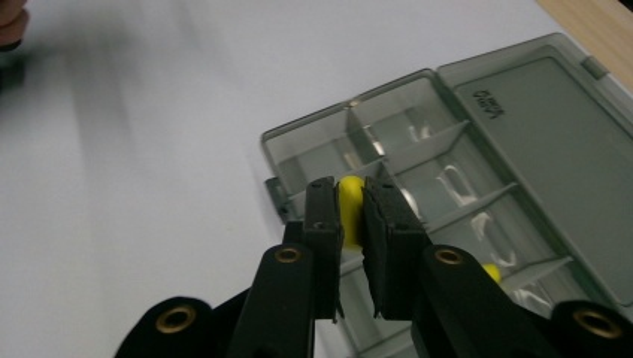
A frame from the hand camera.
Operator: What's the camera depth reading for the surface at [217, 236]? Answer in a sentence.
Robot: I'd say 9.1 in.
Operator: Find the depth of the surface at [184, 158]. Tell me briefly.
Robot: Close to 10.1 in.
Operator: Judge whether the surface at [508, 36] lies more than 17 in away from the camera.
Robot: Nope.
